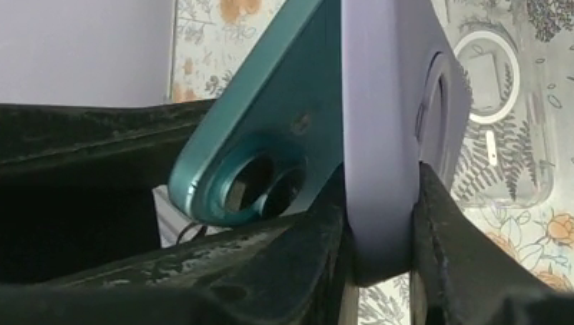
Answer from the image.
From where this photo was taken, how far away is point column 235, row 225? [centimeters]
~15.8 centimeters
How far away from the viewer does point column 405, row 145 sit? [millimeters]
~116 millimeters
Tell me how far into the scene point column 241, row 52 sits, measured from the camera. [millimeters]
~589 millimeters
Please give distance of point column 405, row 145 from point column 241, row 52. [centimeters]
~48.8 centimeters
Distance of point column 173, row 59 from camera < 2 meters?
Yes
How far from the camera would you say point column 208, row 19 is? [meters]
~0.639 meters
